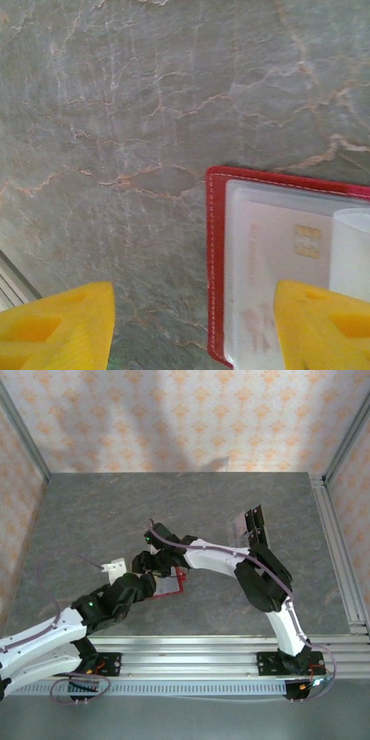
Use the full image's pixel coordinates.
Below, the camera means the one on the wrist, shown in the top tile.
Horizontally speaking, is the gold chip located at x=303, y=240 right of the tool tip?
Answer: Yep.
